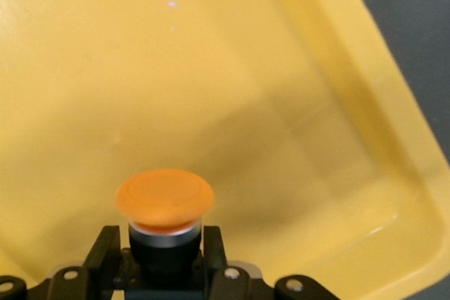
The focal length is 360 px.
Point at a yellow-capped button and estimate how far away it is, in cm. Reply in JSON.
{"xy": [165, 201], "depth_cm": 13.3}
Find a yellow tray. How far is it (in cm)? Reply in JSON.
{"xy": [73, 48], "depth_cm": 17.8}
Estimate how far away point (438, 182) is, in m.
0.182
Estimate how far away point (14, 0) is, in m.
0.170
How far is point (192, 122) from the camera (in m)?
0.192
